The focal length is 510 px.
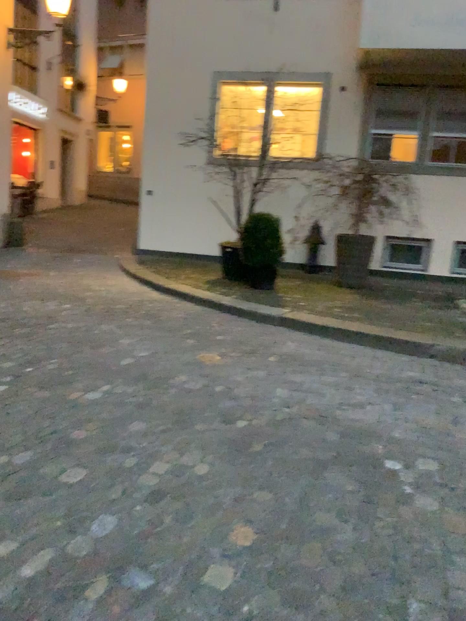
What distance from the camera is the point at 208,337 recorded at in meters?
4.62

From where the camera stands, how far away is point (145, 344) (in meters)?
4.23

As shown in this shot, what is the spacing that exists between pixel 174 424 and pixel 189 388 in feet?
1.77

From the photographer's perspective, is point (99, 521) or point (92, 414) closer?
point (99, 521)

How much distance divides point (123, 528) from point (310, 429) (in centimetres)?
132

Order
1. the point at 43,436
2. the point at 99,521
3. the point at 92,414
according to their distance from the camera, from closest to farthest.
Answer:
1. the point at 99,521
2. the point at 43,436
3. the point at 92,414

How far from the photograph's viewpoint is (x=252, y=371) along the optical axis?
3801mm

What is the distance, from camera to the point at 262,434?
2820 mm

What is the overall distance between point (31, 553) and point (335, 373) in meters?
2.63

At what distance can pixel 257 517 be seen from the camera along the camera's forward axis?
2072 millimetres

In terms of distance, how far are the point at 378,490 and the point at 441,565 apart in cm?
50

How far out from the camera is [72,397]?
3072mm

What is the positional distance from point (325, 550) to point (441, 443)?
128 cm

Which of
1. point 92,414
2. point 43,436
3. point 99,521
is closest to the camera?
point 99,521

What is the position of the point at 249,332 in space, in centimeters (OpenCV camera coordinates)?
(17, 28, 494)

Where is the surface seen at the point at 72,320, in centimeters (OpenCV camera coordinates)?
(-150, 16, 485)

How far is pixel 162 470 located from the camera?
7.77 feet

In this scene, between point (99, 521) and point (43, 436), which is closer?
point (99, 521)

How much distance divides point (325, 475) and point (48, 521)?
49.0 inches

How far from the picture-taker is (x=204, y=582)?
5.60 feet

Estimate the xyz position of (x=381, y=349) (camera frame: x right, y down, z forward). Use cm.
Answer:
(142, 44, 490)

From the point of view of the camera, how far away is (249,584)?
172 centimetres
